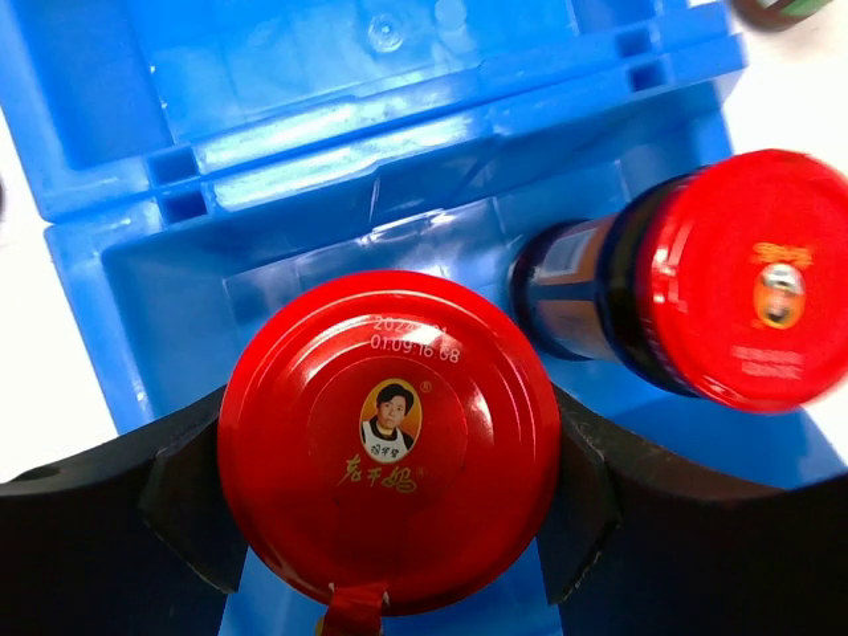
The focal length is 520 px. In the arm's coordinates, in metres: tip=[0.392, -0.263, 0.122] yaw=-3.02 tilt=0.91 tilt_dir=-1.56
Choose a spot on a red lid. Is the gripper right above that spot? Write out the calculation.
Red lid: pixel (743, 265)
Going straight down, the gripper lands at: (395, 381)
Error right in the image ≈ 0.081 m
Error up in the image ≈ 0.030 m
Image right, in the arm's axes = (cos(yaw), sin(yaw)) = (cos(-3.02), sin(-3.02)) = (-0.993, -0.121)
Image up, in the arm's axes = (-sin(yaw), cos(yaw)) = (0.121, -0.993)
Move = error right × image right + error up × image up = 0.081 × (-0.993, -0.121) + 0.030 × (0.121, -0.993) = (-0.077, -0.040) m
New position = tip + move = (0.392, -0.263) + (-0.077, -0.040) = (0.315, -0.303) m
Distance to move = √((-0.077)² + (-0.040)²) = 0.087 m
Lined up (within 0.02 m)? 0.087 ≥ 0.02, so no
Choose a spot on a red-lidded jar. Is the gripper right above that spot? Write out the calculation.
Red-lidded jar: pixel (705, 288)
Going straight down, the gripper lands at: (395, 381)
Error right in the image ≈ 0.072 m
Error up in the image ≈ 0.025 m
Image right, in the arm's axes = (cos(yaw), sin(yaw)) = (cos(-3.02), sin(-3.02)) = (-0.993, -0.121)
Image up, in the arm's axes = (-sin(yaw), cos(yaw)) = (0.121, -0.993)
Move = error right × image right + error up × image up = 0.072 × (-0.993, -0.121) + 0.025 × (0.121, -0.993) = (-0.068, -0.034) m
New position = tip + move = (0.392, -0.263) + (-0.068, -0.034) = (0.324, -0.297) m
Distance to move = √((-0.068)² + (-0.034)²) = 0.076 m
Lined up (within 0.02 m)? 0.076 ≥ 0.02, so no
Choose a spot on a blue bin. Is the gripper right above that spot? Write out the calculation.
Blue bin: pixel (228, 155)
Going straight down, the gripper lands at: (395, 381)
Error right in the image ≈ -0.046 m
Error up in the image ≈ 0.062 m
Image right, in the arm's axes = (cos(yaw), sin(yaw)) = (cos(-3.02), sin(-3.02)) = (-0.993, -0.121)
Image up, in the arm's axes = (-sin(yaw), cos(yaw)) = (0.121, -0.993)
Move = error right × image right + error up × image up = -0.046 × (-0.993, -0.121) + 0.062 × (0.121, -0.993) = (0.053, -0.056) m
New position = tip + move = (0.392, -0.263) + (0.053, -0.056) = (0.445, -0.319) m
Distance to move = √(0.053² + (-0.056)²) = 0.077 m
Lined up (within 0.02 m)? 0.077 ≥ 0.02, so no
